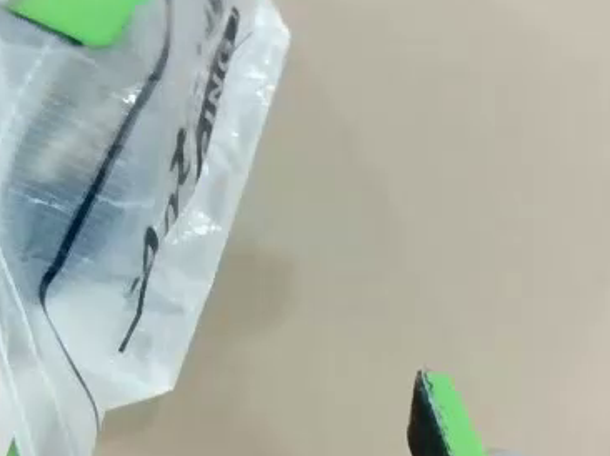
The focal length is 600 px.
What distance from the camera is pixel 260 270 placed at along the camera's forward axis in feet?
1.273

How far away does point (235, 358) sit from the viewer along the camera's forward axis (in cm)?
38.6

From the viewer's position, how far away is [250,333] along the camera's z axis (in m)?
0.387

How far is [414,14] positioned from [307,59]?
3.41 inches

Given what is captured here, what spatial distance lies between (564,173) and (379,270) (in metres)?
0.166

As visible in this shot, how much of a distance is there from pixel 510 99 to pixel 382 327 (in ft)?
0.626

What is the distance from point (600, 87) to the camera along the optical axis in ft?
1.440

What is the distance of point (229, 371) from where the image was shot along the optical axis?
38.5 cm

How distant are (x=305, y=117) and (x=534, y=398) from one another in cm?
27.2

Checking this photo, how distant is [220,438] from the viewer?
385 mm

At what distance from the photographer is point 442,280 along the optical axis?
1.355ft

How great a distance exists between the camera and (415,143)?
1.336 feet

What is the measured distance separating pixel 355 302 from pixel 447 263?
0.233 ft

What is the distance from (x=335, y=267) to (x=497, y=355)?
142 millimetres

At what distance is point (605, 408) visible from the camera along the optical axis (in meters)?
0.448

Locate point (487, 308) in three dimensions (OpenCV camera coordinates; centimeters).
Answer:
(13.2, 5.7, 42.1)

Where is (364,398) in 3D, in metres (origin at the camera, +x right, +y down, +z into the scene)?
(0.042, 0.117, 0.404)

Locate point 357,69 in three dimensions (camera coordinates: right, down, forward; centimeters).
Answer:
(3.6, -10.8, 39.9)
